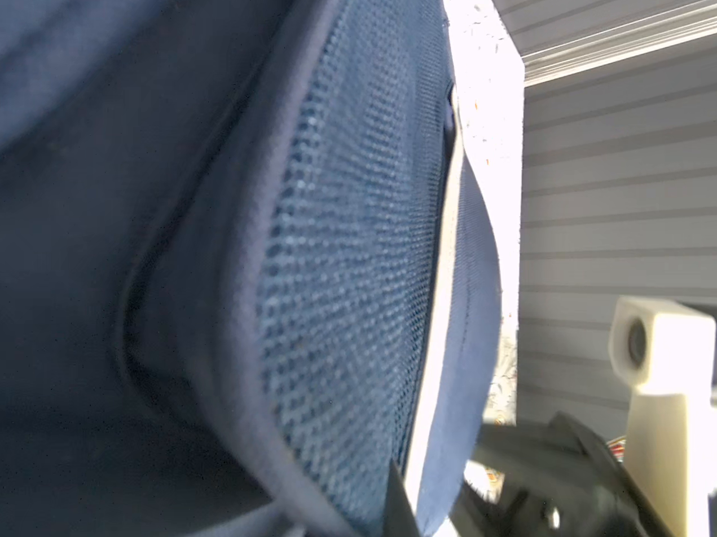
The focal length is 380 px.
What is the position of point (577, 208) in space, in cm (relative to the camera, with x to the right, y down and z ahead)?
(38.8, -9.9, 67.2)

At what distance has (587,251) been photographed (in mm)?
652

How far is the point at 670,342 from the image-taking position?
14.1 centimetres

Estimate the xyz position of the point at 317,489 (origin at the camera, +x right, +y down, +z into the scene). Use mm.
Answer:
(-8, 39, 72)

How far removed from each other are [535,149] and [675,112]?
0.210 metres

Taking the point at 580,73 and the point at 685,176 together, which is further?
the point at 580,73

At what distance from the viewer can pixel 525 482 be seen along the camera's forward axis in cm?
16.1

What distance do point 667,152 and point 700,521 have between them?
640 mm

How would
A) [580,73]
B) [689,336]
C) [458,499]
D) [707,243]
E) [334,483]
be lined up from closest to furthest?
[334,483] < [689,336] < [458,499] < [707,243] < [580,73]

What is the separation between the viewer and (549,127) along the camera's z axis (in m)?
0.720

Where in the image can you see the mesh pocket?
(343,278)

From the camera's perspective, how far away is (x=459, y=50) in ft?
1.511

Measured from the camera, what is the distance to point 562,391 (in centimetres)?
65.2

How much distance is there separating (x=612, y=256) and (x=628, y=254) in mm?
22

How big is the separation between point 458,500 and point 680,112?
2.319 feet

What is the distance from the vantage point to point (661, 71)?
619 millimetres

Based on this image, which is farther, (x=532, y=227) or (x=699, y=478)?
(x=532, y=227)

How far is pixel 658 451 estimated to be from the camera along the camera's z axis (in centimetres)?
15.5
